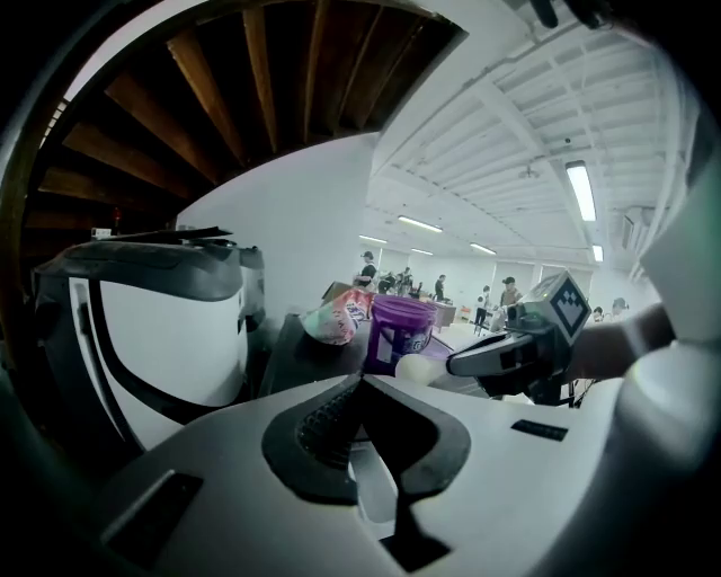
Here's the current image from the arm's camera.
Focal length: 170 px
- Which one's further back, point (x=395, y=176) or point (x=314, y=249)?
- point (x=395, y=176)
- Is point (x=448, y=220) further back in the scene than point (x=419, y=303)?
- yes
- Quick one: depth of point (x=436, y=203) in m?
- around 2.93 m
- What's the camera's distance to point (x=388, y=228) in m?
- around 4.59 m
- How far away from the viewer does point (x=487, y=262) sit in m?
- around 4.62 m
